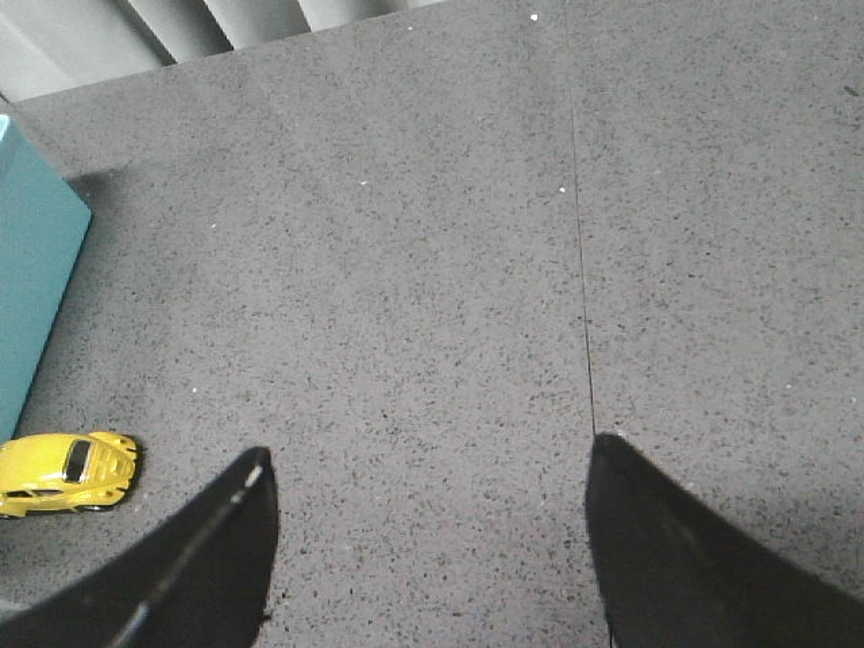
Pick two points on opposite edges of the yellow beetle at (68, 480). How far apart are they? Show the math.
Real span: about 4.5 cm
Opposite edges: (67, 433), (69, 508)
Span in the image = sqrt((69 - 67)^2 + (508 - 433)^2) = 75 px
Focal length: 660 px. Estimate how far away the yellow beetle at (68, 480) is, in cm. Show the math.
Distance from the camera = focal length * real span / span in the image = 660 * 4.5 / 75 = 39.6 cm
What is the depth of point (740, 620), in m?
0.063
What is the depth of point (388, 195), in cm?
48.6
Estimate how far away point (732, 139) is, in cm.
42.2
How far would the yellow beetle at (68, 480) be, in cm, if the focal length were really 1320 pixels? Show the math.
Distance from the camera = focal length * real span / span in the image = 1320 * 4.5 / 75 = 79.2 cm
